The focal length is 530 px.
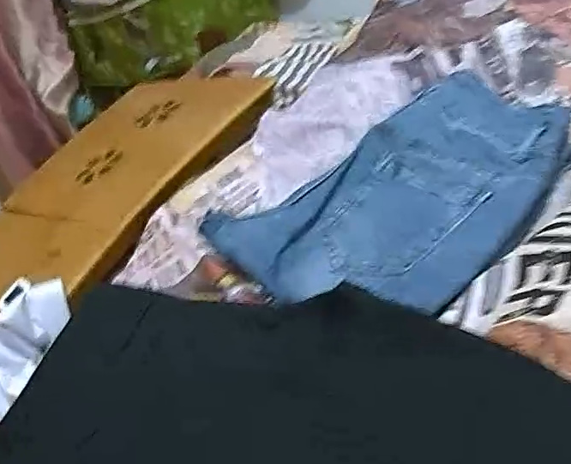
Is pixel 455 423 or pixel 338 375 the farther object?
pixel 338 375

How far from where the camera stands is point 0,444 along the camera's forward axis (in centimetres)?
33.4

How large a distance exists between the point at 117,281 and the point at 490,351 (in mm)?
325

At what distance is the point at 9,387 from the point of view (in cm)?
47.6

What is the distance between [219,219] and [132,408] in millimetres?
199

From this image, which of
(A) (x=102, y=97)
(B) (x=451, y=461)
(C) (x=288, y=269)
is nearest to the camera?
(B) (x=451, y=461)

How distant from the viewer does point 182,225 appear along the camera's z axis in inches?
18.09

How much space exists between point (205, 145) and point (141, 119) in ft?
0.631

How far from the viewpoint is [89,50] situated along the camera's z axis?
164.8 cm

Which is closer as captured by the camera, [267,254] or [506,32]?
[267,254]

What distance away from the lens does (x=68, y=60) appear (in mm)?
1664

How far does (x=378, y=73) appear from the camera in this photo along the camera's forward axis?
23.71 inches

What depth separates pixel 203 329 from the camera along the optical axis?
36.1 cm

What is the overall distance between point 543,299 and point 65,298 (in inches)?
18.19

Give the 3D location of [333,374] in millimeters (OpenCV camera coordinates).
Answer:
(25, 76, 276)

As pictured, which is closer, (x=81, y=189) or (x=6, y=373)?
(x=6, y=373)

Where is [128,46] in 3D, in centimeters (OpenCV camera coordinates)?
(-50.9, -58.8, 154.9)

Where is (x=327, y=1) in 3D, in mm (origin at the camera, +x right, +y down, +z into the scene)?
(93, -748, 1605)

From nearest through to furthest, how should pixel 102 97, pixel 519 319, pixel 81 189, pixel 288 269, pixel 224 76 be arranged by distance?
pixel 519 319 < pixel 288 269 < pixel 81 189 < pixel 224 76 < pixel 102 97

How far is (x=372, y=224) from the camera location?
43.5cm

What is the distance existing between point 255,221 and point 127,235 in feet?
0.684

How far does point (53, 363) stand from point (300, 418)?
0.761 ft

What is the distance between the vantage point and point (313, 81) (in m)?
0.647
